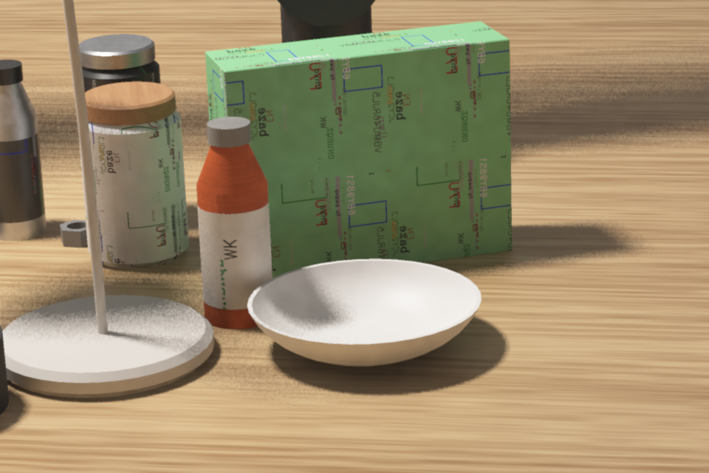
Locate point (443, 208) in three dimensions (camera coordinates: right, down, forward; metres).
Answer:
(0.067, -0.021, 1.642)

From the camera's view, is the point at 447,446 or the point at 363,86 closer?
the point at 447,446

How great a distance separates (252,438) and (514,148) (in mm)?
621

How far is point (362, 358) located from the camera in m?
1.431

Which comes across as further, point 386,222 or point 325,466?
point 386,222

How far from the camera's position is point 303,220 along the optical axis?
1.611m

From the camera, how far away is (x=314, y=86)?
62.24 inches

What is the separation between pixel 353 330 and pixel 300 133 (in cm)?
16.1

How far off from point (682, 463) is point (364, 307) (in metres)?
0.316

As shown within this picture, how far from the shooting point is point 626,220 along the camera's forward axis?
172.6 cm

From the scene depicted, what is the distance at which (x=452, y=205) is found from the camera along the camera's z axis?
5.390 ft

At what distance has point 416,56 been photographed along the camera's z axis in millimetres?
1597

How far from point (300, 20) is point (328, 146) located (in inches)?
10.46

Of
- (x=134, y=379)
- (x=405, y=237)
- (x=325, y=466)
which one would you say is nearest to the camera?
(x=325, y=466)

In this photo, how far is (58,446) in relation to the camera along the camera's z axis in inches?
53.76

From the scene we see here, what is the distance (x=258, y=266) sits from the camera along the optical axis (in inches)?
60.22

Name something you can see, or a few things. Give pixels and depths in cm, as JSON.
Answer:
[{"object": "box", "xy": [377, 142], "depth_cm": 160.9}, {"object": "bowl", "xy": [364, 310], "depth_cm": 154.7}]

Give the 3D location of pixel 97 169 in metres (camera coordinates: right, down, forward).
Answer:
(-0.192, -0.050, 1.637)
